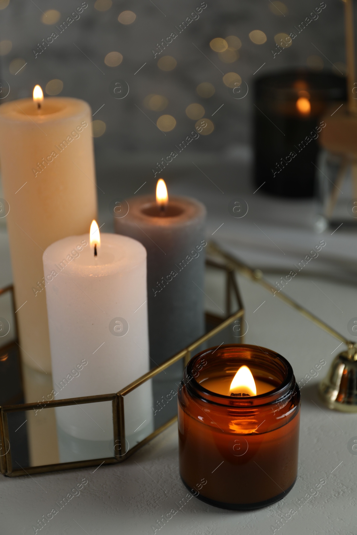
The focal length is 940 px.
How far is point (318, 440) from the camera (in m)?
0.611
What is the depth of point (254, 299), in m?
0.776
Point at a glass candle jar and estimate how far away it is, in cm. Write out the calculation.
Pixel: (239, 429)
Endpoints: (234, 344), (242, 509)
Size in pixels = sqrt((242 - 234)^2 + (509 - 344)^2) = 165 px
True size: about 9.6 cm
Distance = focal length * true size / size in pixels = 940 * 9.6 / 165 = 54.7 cm
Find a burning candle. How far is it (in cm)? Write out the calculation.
Pixel: (98, 332)
Endpoints: (93, 221), (107, 455)
Size in pixels = sqrt((107 - 93)^2 + (455 - 221)^2) = 234 px
True size: about 14.7 cm
Distance = focal length * true size / size in pixels = 940 * 14.7 / 234 = 59.1 cm
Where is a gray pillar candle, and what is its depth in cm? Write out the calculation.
Pixel: (170, 268)
Endpoints: (154, 196), (178, 350)
Size in pixels = sqrt((178 - 154)^2 + (350 - 196)^2) = 156 px
True size: about 10.8 cm
Distance = focal length * true size / size in pixels = 940 * 10.8 / 156 = 65.1 cm
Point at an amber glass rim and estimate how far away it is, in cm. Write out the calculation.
Pixel: (244, 350)
Endpoints: (184, 373), (294, 377)
Size in pixels = sqrt((294 - 184)^2 + (377 - 373)^2) = 110 px
True size: about 6.5 cm
Distance = focal length * true size / size in pixels = 940 * 6.5 / 110 = 55.5 cm
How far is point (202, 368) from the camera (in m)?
0.567
